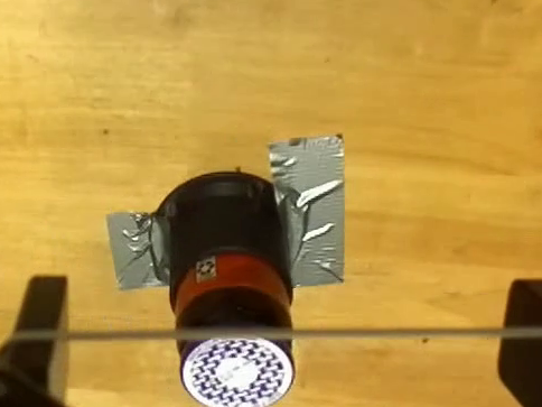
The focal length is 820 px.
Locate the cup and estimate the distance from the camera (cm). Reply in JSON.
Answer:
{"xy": [234, 283], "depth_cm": 48.8}

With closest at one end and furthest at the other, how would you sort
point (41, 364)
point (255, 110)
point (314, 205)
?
point (41, 364) → point (255, 110) → point (314, 205)

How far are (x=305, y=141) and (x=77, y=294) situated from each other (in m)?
0.208

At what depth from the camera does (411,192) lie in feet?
1.911

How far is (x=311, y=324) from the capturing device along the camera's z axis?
2.104 ft

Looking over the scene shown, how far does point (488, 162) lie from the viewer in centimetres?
57.4

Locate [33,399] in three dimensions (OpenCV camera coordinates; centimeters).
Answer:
(-3.2, 2.7, 10.9)

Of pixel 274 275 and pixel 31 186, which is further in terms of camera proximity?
pixel 31 186

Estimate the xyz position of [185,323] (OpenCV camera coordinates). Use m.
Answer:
(-0.051, 0.071, 0.488)

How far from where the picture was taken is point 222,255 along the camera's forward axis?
19.97 inches

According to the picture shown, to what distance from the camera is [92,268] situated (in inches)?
23.47

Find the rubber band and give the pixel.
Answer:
(398, 333)

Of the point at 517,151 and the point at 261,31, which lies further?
the point at 517,151

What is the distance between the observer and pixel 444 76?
1.759 ft

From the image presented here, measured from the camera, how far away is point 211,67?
517 mm

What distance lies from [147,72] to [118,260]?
0.152 meters

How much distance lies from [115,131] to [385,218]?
0.197m

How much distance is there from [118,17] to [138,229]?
0.519ft

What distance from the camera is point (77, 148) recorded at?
1.773ft
